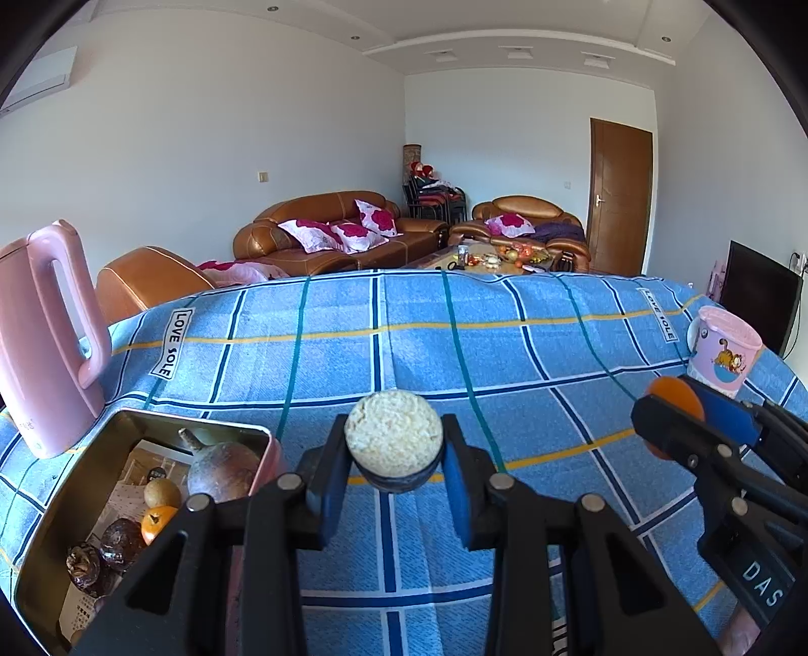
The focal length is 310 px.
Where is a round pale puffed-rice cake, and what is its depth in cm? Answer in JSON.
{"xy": [394, 431], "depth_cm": 10.1}
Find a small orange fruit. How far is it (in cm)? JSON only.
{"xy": [155, 517], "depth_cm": 10.6}
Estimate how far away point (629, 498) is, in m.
0.143
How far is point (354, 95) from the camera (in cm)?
270.9
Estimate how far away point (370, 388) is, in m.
0.256
